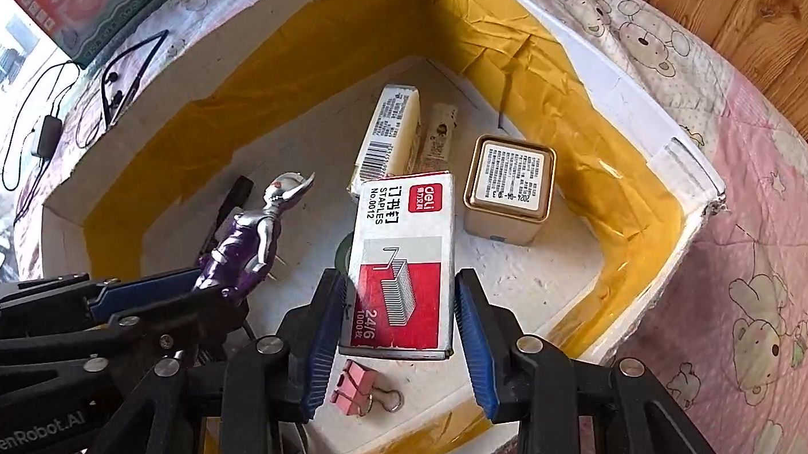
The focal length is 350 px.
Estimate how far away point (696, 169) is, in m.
0.101
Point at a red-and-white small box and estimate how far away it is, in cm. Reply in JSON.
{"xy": [399, 299], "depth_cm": 11.1}
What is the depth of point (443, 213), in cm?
12.7
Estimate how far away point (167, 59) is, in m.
0.356
